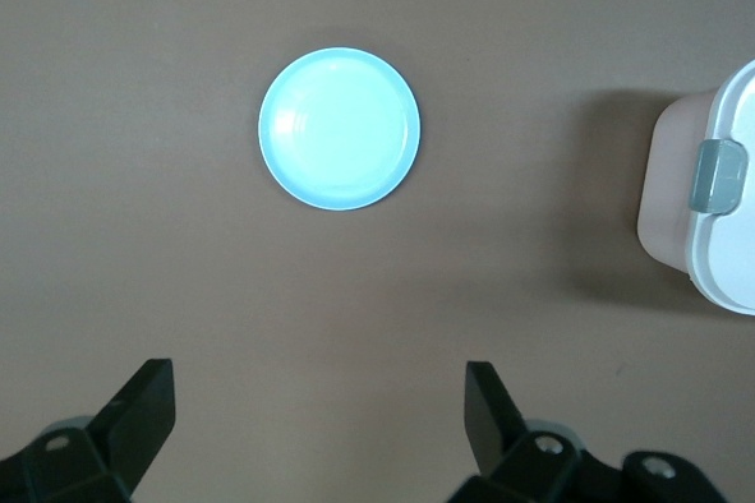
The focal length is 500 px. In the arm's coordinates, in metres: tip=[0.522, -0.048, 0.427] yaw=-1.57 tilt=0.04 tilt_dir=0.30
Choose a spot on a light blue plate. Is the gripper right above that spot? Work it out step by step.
Light blue plate: at (339, 123)
Going straight down, the gripper lands at: (347, 236)
Offset right in the image ≈ -0.007 m
Offset up in the image ≈ 0.134 m
Image right, in the arm's axes = (cos(yaw), sin(yaw)) = (cos(-1.57), sin(-1.57)) = (0.001, -1.000)
Image up, in the arm's axes = (-sin(yaw), cos(yaw)) = (1.000, 0.001)
Move = offset right × image right + offset up × image up = -0.007 × (0.001, -1.000) + 0.134 × (1.000, 0.001) = (0.134, 0.007) m
Target = tip + move = (0.522, -0.048) + (0.134, 0.007) = (0.656, -0.041) m
Distance to move = √(0.134² + 0.007²) = 0.134 m
Lined up (within 0.02 m)? 0.134 ≥ 0.02, so no
